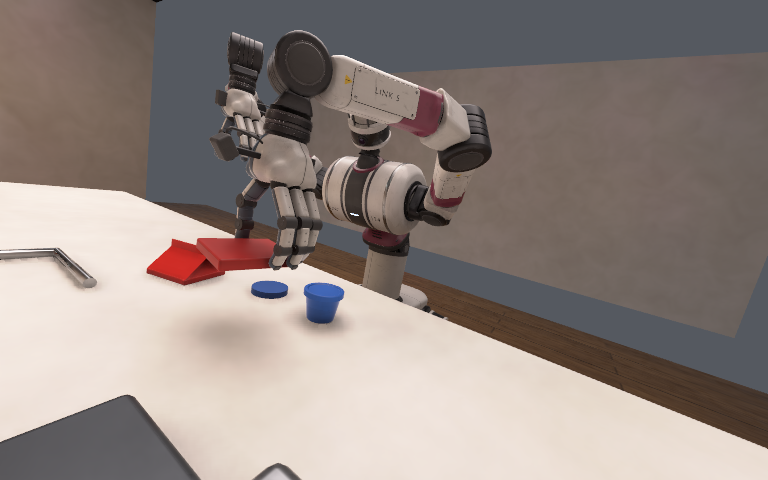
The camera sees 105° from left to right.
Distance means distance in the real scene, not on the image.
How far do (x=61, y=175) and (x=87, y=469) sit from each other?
252.43 inches

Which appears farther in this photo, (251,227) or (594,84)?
(594,84)

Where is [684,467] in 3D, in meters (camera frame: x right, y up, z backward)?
(0.310, -0.235, -0.305)

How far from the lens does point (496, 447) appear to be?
28.5cm

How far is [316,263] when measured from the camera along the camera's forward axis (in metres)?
3.578

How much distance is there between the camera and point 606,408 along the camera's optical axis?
1.253 feet

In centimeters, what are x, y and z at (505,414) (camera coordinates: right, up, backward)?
(13.8, -19.8, -33.4)

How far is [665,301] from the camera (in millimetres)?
4088

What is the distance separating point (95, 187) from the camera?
477.1cm

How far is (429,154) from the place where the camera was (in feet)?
19.114

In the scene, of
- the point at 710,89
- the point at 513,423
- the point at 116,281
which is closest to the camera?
the point at 513,423

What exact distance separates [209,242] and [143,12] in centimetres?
676.8

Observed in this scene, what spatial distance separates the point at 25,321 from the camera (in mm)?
339

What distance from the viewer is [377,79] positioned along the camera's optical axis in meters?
0.399

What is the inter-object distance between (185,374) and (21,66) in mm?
6307

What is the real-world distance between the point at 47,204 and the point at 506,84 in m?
5.783

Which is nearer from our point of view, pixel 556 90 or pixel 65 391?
pixel 65 391

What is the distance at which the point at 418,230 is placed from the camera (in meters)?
6.015

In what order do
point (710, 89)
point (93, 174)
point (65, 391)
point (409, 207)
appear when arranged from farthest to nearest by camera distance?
point (93, 174), point (710, 89), point (409, 207), point (65, 391)

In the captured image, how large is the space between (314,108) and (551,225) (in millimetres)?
5997

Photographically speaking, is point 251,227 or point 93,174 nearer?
point 251,227

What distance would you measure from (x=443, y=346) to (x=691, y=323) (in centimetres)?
542.3

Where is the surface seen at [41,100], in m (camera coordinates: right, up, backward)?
(-4.762, 1.939, -4.100)
